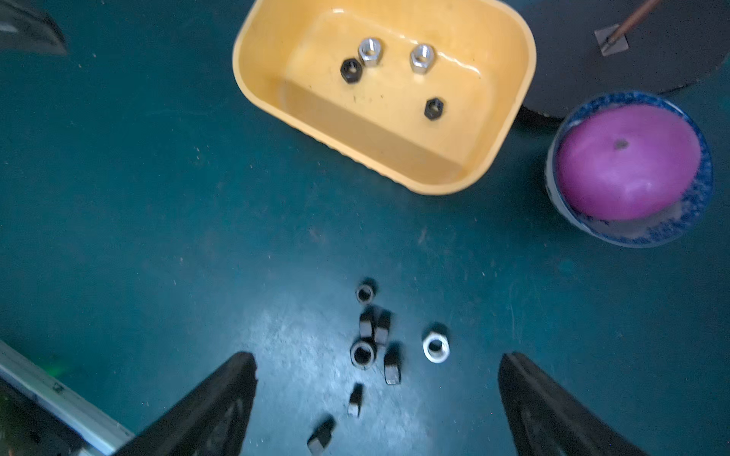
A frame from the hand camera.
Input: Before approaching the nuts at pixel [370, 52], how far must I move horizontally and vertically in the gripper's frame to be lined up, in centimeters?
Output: Left: 0.4 centimeters, up: 12.0 centimeters
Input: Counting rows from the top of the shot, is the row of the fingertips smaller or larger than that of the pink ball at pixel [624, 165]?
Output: Larger
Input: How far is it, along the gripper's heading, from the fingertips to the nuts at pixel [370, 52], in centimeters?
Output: 27.6 centimeters
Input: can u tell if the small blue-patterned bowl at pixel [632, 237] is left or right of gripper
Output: Right
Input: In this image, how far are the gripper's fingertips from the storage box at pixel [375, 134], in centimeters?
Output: 23.5 centimeters
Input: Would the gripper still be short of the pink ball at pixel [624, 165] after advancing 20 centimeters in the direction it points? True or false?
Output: False
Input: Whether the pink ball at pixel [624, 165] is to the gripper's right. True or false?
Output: True
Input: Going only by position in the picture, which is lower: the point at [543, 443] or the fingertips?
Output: The point at [543, 443]
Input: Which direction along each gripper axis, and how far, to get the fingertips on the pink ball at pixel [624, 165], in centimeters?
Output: Right: 18.0 centimeters, up: 4.0 centimeters, forward: 12.1 centimeters
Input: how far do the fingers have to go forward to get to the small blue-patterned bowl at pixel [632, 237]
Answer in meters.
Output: 0.117 meters
